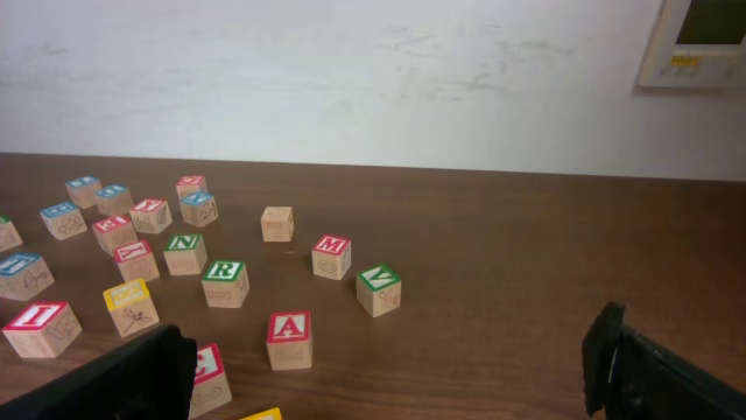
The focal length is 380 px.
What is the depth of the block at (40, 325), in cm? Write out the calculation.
True size ≈ 4.4 cm
Edges: (25, 308), (62, 351)
Size in the image = √((62 - 25)² + (351 - 308)²) = 57 px
Depth = focal length · true size / size in the image = 380 · 4.4 / 57 = 29.3 cm
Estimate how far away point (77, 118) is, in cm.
63.0
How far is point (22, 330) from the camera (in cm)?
27.9
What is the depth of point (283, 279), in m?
0.379
